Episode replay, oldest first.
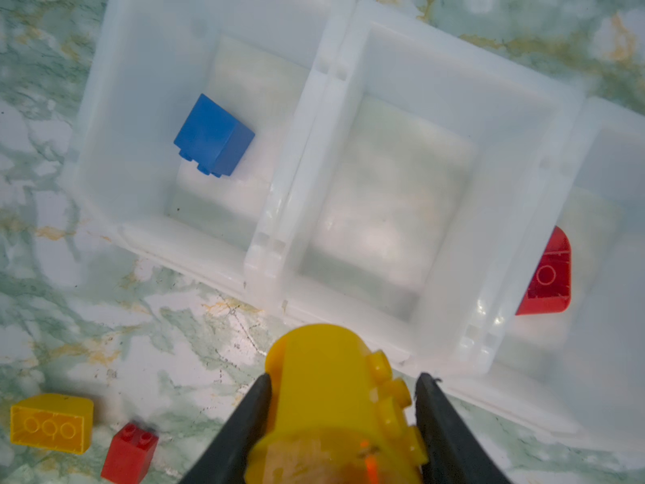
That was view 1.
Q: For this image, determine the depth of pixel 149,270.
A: 24.4 cm
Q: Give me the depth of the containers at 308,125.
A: 13.7 cm
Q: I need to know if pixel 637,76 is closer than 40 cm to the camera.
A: yes
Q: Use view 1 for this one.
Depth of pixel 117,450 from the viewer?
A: 24.6 cm
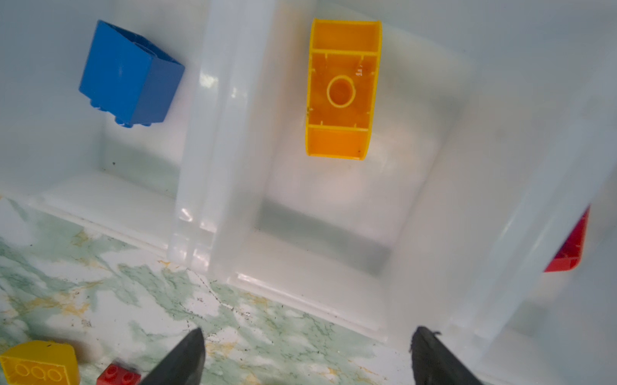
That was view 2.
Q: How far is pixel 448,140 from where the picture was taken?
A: 15.9 cm
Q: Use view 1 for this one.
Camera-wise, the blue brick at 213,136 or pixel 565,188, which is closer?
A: pixel 565,188
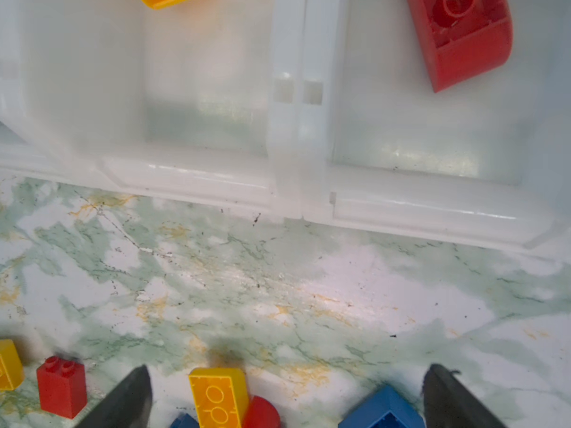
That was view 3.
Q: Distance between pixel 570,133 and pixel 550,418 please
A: 16.8 cm
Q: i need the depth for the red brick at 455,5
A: 13.5 cm
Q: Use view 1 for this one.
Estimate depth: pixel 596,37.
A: 18.4 cm
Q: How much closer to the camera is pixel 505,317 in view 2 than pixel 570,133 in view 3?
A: 3.1 cm
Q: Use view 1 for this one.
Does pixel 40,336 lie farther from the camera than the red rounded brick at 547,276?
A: yes
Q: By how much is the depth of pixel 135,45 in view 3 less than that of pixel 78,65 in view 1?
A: 5.1 cm
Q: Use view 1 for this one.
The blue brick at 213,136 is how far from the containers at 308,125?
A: 8.6 cm
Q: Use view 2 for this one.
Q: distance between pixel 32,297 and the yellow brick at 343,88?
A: 32.0 cm
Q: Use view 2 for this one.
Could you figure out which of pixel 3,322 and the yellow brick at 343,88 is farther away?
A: pixel 3,322
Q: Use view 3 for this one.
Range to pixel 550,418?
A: 19.7 cm
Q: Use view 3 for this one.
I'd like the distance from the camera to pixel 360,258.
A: 19.7 cm
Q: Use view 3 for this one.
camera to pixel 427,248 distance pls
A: 18.7 cm
